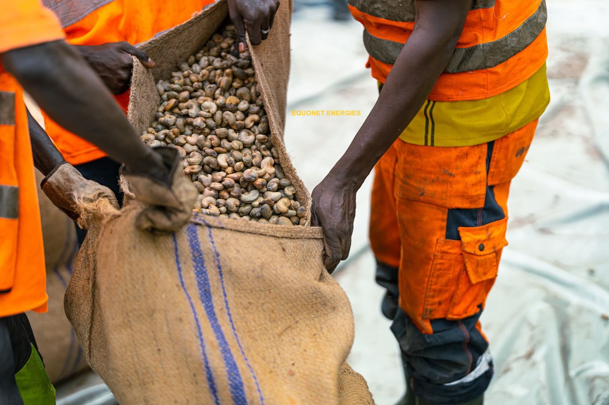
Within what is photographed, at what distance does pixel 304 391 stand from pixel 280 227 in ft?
1.01

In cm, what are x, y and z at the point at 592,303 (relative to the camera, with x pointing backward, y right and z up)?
(-231, 112, -39)

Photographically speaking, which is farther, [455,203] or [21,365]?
[455,203]

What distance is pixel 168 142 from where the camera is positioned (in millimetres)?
1399

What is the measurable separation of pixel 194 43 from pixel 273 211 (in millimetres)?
567

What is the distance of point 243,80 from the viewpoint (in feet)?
4.98

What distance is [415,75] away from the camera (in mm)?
1296

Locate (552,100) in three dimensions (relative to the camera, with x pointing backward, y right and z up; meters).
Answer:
(-3.58, 1.50, 0.62)

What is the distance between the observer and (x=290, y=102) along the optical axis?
371 centimetres

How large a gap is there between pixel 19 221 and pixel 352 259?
5.65ft

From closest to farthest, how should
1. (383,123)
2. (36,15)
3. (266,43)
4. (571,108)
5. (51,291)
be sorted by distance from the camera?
(36,15) < (383,123) < (266,43) < (51,291) < (571,108)

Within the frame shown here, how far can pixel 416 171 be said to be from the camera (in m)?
1.54

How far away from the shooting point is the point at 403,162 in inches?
61.9

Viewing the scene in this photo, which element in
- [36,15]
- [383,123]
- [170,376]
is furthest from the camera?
[383,123]

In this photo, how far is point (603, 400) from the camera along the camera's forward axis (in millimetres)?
1940

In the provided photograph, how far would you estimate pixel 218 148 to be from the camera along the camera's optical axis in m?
1.38

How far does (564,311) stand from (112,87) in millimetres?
1832

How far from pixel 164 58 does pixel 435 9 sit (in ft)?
2.30

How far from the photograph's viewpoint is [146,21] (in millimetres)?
1531

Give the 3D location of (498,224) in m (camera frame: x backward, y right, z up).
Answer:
(-1.56, 0.51, -0.06)

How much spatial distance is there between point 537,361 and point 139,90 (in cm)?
165

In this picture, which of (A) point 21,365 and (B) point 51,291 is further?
(B) point 51,291

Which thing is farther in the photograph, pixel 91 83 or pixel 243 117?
pixel 243 117
